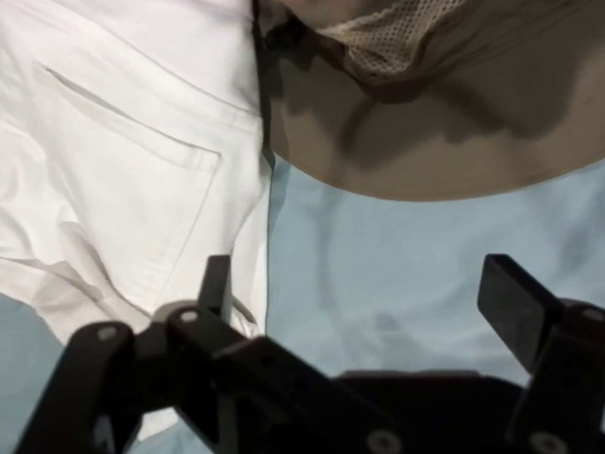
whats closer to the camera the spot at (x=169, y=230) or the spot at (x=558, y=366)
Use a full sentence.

In the depth comparison of the spot at (x=169, y=230) and the spot at (x=558, y=366), the closer one is the spot at (x=558, y=366).

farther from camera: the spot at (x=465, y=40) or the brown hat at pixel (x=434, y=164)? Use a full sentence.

Out of the spot at (x=465, y=40) and the brown hat at pixel (x=434, y=164), the one further from the camera is the brown hat at pixel (x=434, y=164).

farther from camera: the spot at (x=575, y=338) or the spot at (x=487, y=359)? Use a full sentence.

Of the two, the spot at (x=575, y=338) and the spot at (x=487, y=359), the farther is the spot at (x=487, y=359).

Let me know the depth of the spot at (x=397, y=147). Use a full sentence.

The depth of the spot at (x=397, y=147) is 29.3 cm.

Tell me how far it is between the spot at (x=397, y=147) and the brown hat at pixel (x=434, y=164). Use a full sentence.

Taking depth into account, the spot at (x=397, y=147) and the brown hat at pixel (x=434, y=164) are 2.4 cm apart.

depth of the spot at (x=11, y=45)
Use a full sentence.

Judging by eye, the spot at (x=11, y=45) is 27.4 cm from the camera.

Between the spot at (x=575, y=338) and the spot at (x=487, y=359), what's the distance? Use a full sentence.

A string stretched from the spot at (x=575, y=338) to the spot at (x=487, y=359) would measure 24.7 cm.

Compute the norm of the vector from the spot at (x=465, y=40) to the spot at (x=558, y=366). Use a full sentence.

Measured in 3D, the distance from the spot at (x=465, y=40) to the spot at (x=558, y=366) is 20.1 cm.

